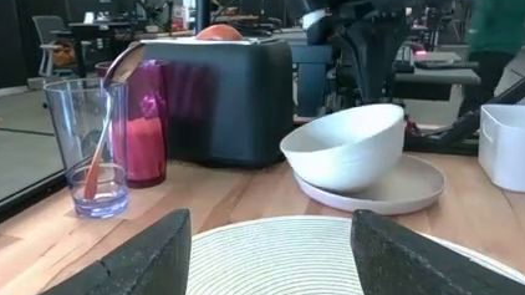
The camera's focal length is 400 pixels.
forward distance from fingertips along the gripper's pointing direction to the bowl at (355, 153) (centimeters):
29.5
TCP lateral offset to the bowl at (355, 153) (centimeters; positive means left):
-11.1
